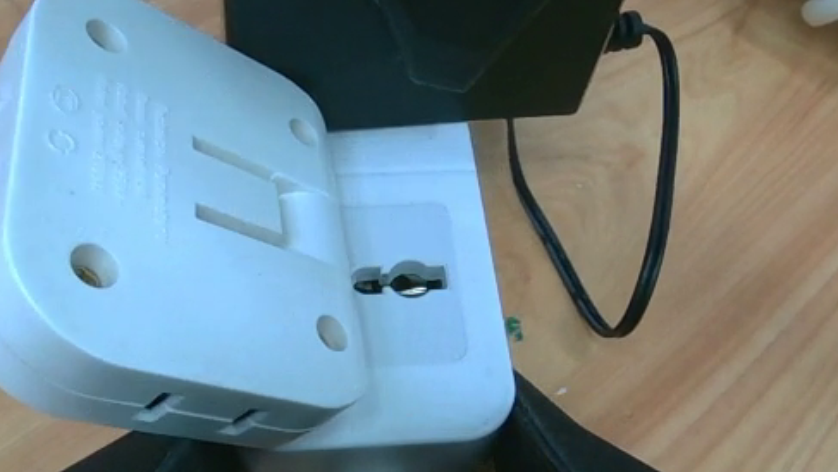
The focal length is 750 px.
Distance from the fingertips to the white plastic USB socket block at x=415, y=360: 2.9 cm.
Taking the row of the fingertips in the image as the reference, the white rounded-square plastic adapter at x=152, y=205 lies above it.
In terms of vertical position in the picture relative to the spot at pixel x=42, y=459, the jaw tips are further up.
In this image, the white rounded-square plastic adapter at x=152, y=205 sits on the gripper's left.
